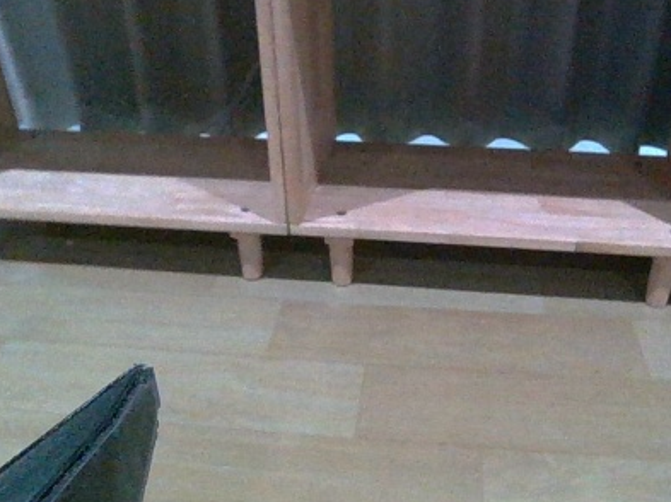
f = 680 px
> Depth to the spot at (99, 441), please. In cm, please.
8.4
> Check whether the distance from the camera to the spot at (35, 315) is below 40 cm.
no
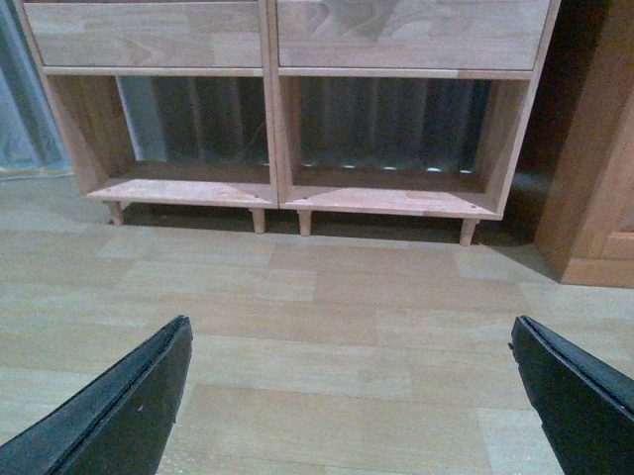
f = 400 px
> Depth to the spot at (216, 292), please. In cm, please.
97.2
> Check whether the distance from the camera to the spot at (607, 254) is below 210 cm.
yes
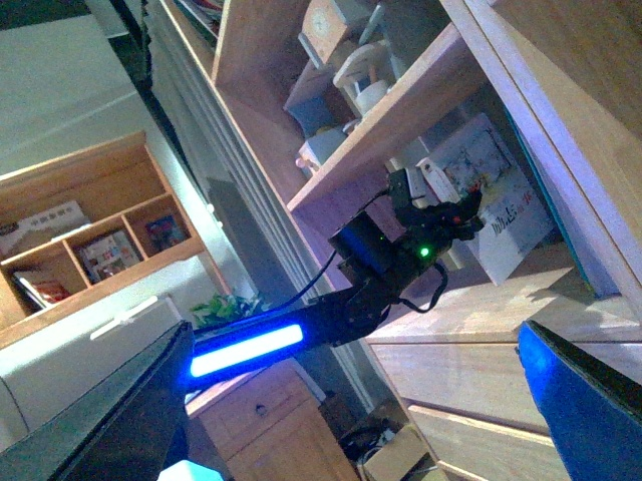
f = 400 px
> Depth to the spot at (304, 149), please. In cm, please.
86.4
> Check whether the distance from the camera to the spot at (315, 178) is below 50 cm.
no
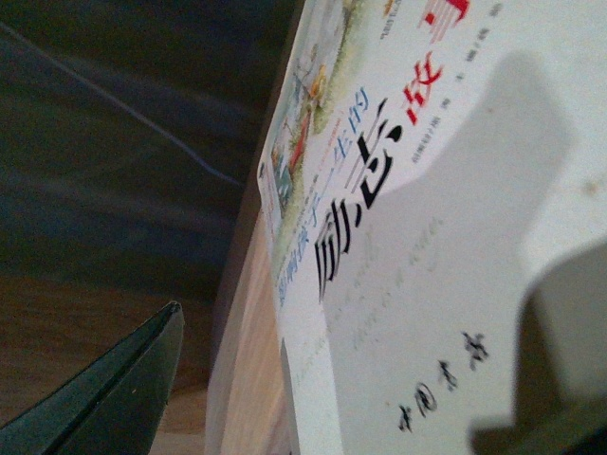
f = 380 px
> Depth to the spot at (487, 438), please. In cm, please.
6.8
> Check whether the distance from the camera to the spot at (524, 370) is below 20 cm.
yes
